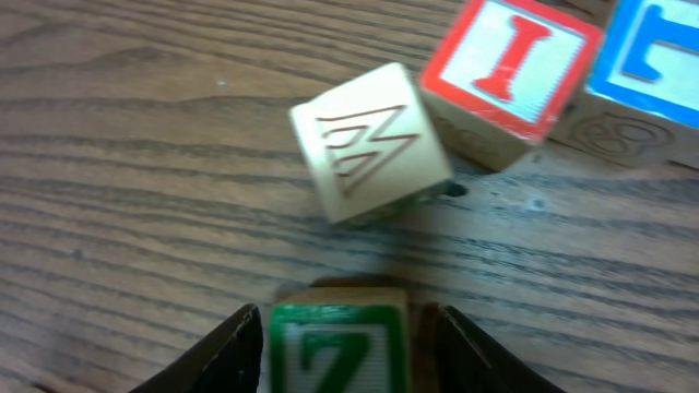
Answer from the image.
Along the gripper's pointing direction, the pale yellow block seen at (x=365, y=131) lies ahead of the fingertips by 0.008 meters.
